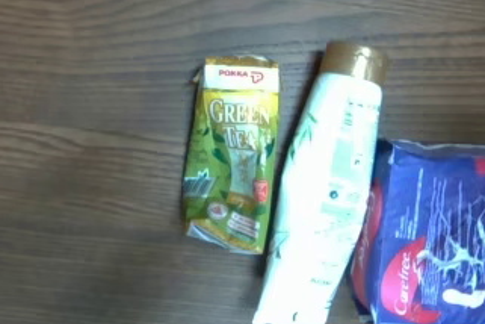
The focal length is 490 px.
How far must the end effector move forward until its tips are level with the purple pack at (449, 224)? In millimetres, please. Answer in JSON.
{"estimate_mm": 195}
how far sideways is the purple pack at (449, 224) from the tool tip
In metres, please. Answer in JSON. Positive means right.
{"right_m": 0.149}
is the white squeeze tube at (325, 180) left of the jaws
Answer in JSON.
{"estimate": false}
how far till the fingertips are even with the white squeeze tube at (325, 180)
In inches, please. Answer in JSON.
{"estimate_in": 8.8}
